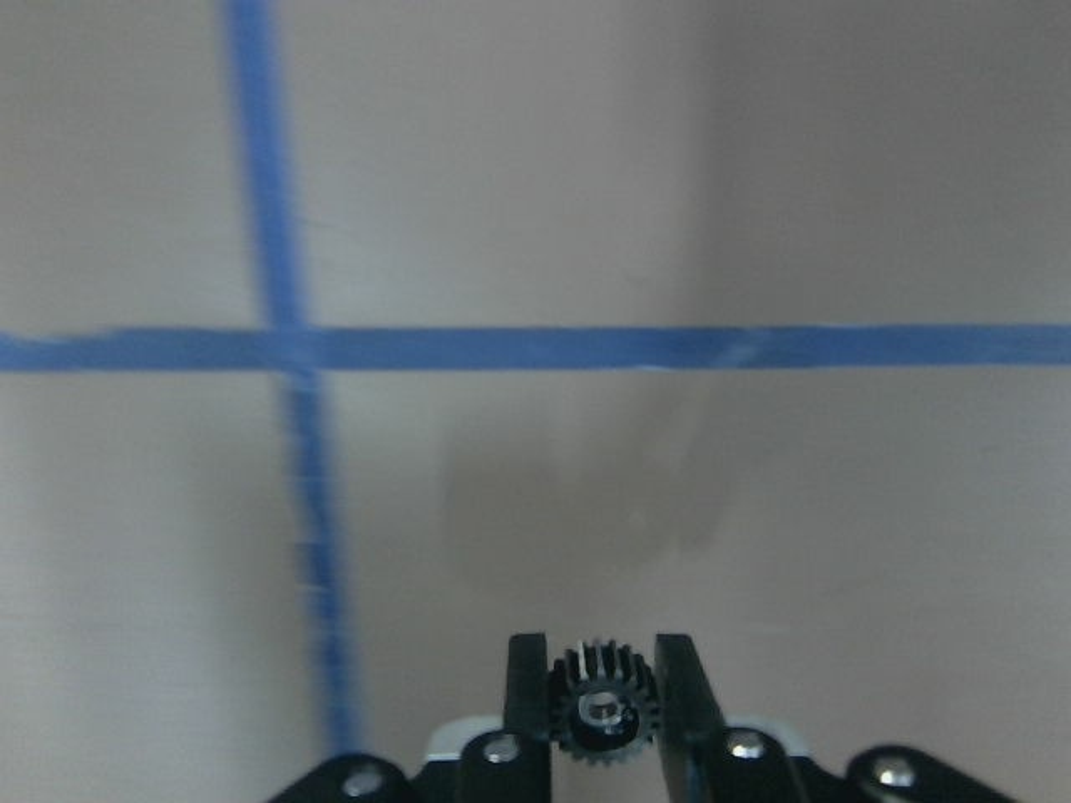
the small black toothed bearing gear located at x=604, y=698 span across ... 0.018 meters
